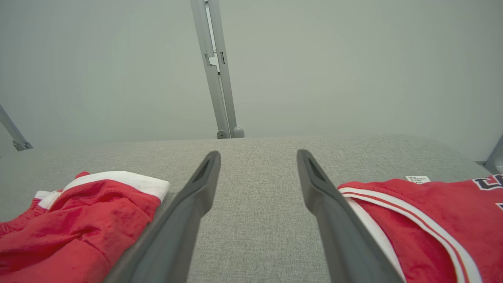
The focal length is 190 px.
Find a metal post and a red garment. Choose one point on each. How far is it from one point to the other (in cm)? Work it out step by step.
Metal post: pixel (216, 78), depth ≈ 63.5 cm
Red garment: pixel (424, 220), depth ≈ 16.1 cm
Offset in the image plane ≈ 37.9 cm
Depth offset = 63.5 - 16.1 = 47.4 cm
Total distance = √(offset in the image plane² + depth offset²) = √(37.9² + 47.4²) = 60.7 cm
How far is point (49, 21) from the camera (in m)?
0.586
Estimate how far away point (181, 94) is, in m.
0.669
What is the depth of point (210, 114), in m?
0.695
